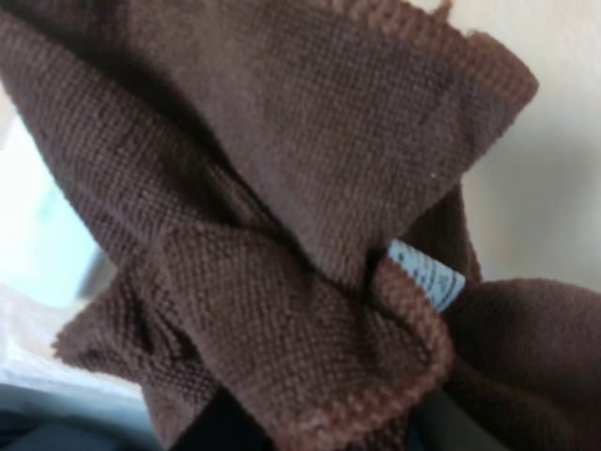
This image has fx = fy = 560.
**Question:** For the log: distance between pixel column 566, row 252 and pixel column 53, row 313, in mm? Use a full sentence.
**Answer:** The segment joining pixel column 566, row 252 and pixel column 53, row 313 has a length of 298 millimeters.

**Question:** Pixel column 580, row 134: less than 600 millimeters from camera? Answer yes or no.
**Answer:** yes

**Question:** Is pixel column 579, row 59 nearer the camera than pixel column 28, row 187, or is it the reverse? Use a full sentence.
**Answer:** Of pixel column 28, row 187 and pixel column 579, row 59, the one nearer the lens is pixel column 579, row 59.

